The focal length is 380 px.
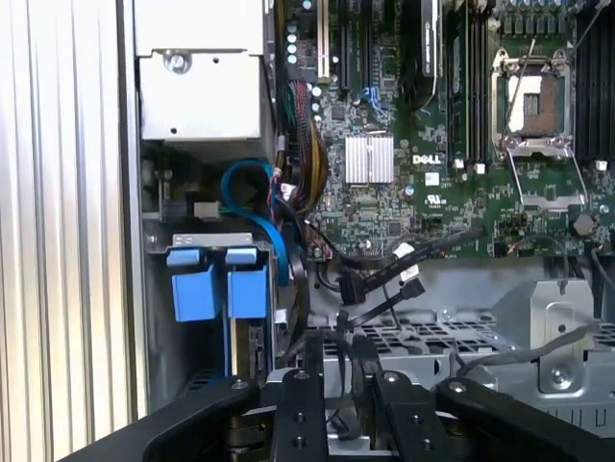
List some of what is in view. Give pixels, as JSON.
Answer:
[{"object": "black wire", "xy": [344, 346]}]

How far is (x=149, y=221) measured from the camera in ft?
0.693

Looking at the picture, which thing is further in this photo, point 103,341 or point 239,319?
point 103,341

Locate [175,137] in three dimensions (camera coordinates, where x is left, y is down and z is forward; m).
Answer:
(0.069, -0.051, 0.197)

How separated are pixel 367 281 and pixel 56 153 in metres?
0.314

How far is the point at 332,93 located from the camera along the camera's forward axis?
34.1cm

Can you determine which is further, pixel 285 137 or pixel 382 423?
pixel 285 137

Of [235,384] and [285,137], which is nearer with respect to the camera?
[235,384]

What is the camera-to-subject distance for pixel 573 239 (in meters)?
0.357

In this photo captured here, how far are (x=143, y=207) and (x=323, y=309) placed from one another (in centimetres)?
20.8

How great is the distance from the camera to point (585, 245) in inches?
14.05

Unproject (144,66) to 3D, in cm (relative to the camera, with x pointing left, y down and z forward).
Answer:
(8.4, -8.7, 19.5)

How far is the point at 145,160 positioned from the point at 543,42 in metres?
0.362

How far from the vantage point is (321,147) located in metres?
0.272

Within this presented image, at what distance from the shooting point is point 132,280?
0.644 feet

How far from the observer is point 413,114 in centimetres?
34.5

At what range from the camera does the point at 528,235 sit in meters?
0.355

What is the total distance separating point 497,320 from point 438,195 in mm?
120
